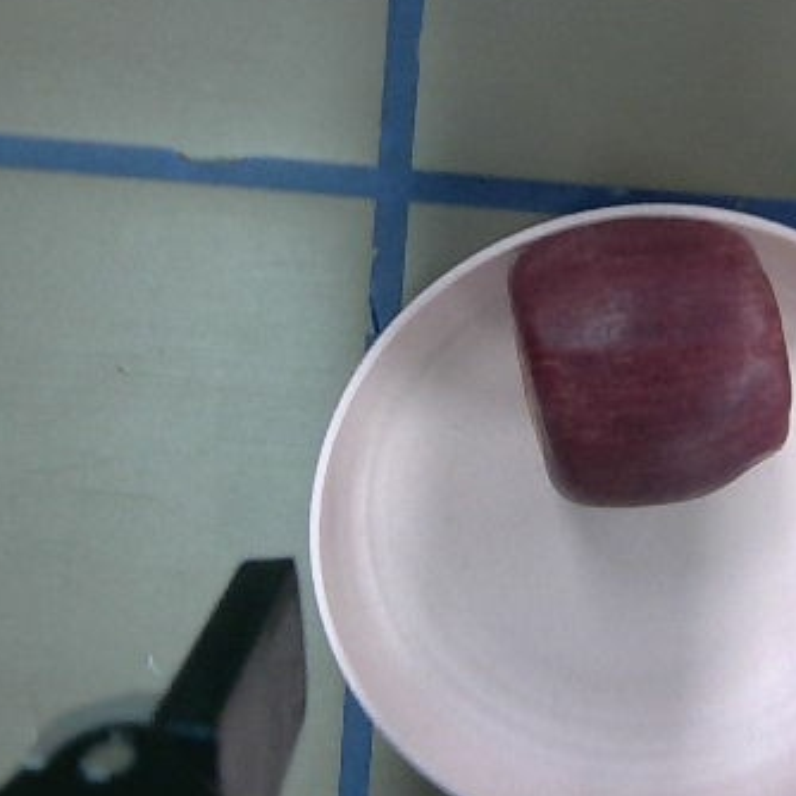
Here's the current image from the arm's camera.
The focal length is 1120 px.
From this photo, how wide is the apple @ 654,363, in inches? roughly 2.5 in
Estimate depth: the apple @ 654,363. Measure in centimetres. roughly 25.5 cm
